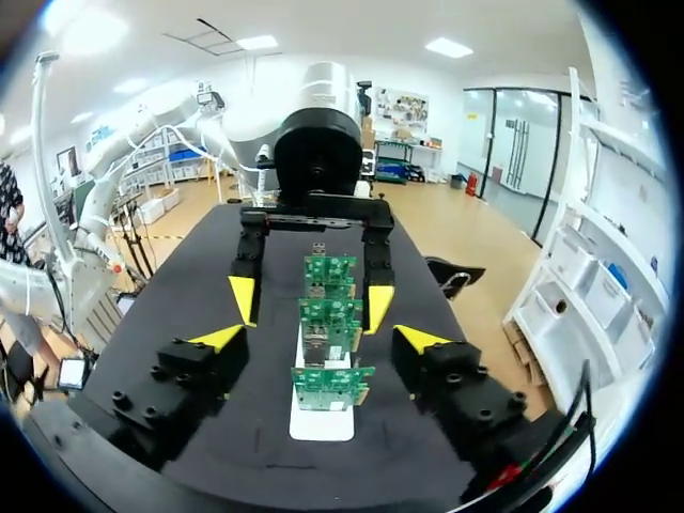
| lens-to-surface at 496,105 distance | 2.60 metres |
| lens-to-surface at 239,196 distance | 3.09 metres |
| lens-to-surface at 409,127 distance | 3.74 metres |
| lens-to-surface at 389,144 distance | 3.85 metres |
